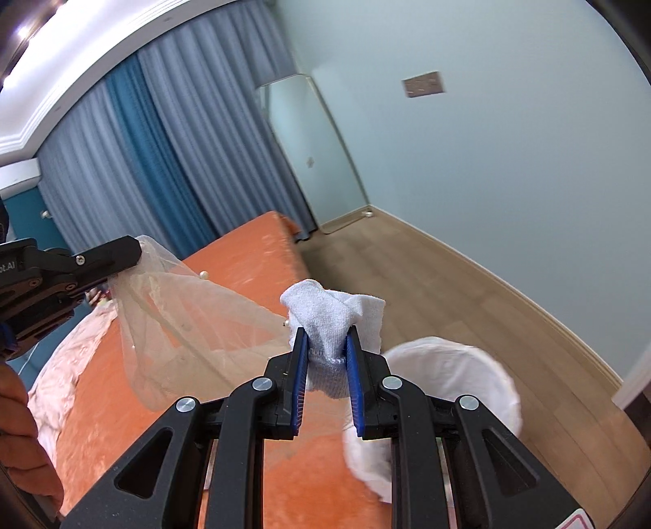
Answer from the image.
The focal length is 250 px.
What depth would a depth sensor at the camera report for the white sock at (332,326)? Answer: That's 0.11 m.
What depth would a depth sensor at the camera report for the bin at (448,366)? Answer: That's 0.38 m.
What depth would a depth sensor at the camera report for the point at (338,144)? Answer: That's 1.98 m.
